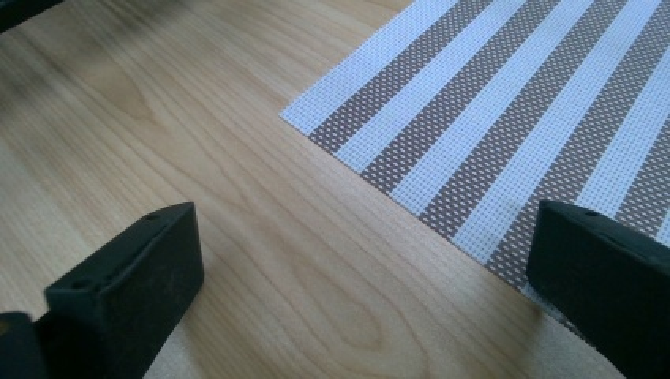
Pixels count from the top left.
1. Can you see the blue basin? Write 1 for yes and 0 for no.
0
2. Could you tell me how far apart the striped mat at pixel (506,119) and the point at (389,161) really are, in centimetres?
4.7
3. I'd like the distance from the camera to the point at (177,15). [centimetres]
14.5
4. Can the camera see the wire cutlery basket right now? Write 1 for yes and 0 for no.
0
